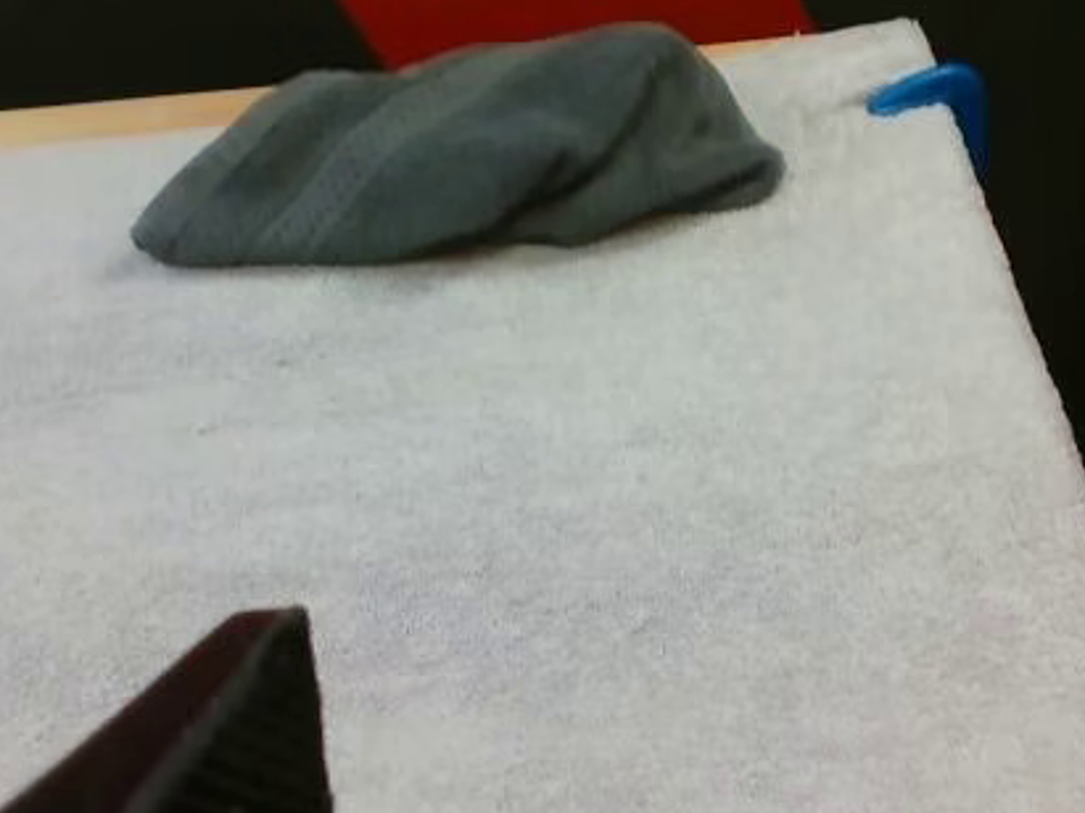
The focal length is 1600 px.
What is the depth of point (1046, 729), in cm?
48.3
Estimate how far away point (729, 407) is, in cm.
60.8
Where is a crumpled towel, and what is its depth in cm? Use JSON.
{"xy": [468, 143], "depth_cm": 67.5}
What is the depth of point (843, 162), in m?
0.727
